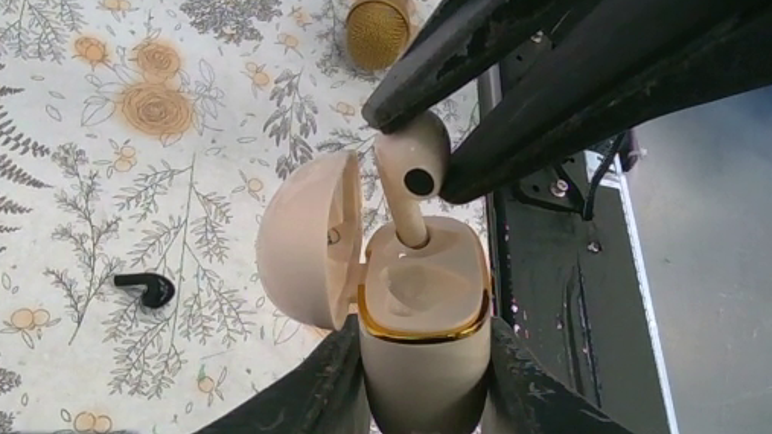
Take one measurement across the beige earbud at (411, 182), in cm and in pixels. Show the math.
Actual span ≈ 1.1 cm
Edges: (384, 189), (443, 174)
Span in pixels = √((443 − 384)² + (189 − 174)²) = 61 px
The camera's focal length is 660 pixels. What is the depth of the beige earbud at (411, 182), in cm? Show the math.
Distance = focal length × actual span ÷ span in pixels = 660 × 1.1 ÷ 61 = 11.9 cm
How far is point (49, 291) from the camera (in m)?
0.33
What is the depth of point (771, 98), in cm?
76.6
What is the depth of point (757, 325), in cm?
55.7
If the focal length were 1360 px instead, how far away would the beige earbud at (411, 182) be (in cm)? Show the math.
Distance = focal length × actual span ÷ span in pixels = 1360 × 1.1 ÷ 61 = 24.5 cm
